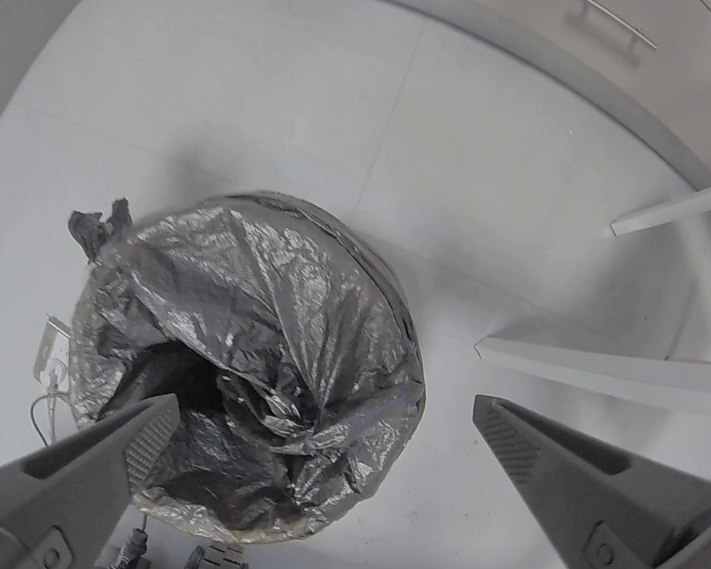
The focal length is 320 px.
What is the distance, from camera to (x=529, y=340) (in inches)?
18.79

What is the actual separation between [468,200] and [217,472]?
47.2cm

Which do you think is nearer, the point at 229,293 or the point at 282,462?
the point at 229,293

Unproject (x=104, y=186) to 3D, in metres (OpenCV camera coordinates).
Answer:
(-0.400, -0.149, 0.392)

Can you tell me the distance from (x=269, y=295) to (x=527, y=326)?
437 mm

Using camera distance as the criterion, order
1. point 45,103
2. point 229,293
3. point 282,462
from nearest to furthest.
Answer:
point 229,293 → point 282,462 → point 45,103

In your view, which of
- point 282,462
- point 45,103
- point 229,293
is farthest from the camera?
point 45,103

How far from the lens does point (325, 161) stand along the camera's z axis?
442mm

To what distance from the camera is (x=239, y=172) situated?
0.424m

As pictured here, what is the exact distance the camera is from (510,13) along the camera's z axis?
36.9 cm

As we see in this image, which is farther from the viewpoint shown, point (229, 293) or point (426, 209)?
point (426, 209)

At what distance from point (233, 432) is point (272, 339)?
11.9cm

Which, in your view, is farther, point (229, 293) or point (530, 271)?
point (530, 271)

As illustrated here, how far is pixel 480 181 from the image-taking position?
47.5 cm

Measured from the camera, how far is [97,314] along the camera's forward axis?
168 mm

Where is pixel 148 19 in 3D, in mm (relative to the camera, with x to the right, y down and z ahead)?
(-397, -511, 402)

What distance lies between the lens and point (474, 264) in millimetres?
468

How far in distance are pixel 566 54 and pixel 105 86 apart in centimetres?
84.3

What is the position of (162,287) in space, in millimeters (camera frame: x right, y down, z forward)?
(-117, 4, 171)

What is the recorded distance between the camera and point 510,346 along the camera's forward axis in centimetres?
38.9

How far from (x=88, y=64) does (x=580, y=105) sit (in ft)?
3.286

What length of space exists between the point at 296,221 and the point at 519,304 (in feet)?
1.367

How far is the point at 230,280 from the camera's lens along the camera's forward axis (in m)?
0.193
